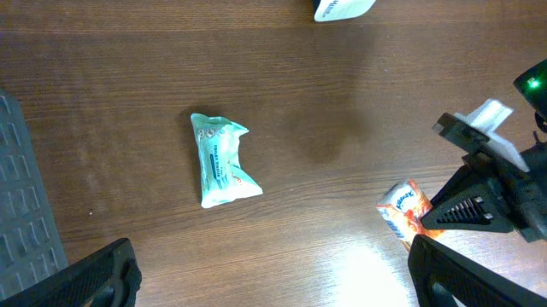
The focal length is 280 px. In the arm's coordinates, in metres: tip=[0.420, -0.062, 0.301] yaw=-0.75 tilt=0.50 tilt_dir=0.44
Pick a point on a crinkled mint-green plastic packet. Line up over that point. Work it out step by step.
Crinkled mint-green plastic packet: pixel (228, 184)
Going straight down, the gripper lands at: (232, 180)
Gap right in the image ≈ -0.004 m
Gap up in the image ≈ -0.005 m
Image right, in the arm's axes = (cos(yaw), sin(yaw)) = (cos(-0.75), sin(-0.75)) = (0.732, -0.682)
Image up, in the arm's axes = (-sin(yaw), cos(yaw)) = (0.682, 0.732)
Move = gap right · image right + gap up · image up = -0.004 · (0.732, -0.682) + (-0.005) · (0.682, 0.732) = (-0.006, -0.001) m
New position = tip + move = (0.420, -0.062) + (-0.006, -0.001) = (0.414, -0.063) m
Length of the move = √((-0.006)² + (-0.001)²) = 0.006 m
Lined up before the move (within 0.02 m)? 0.006 < 0.02, so yes
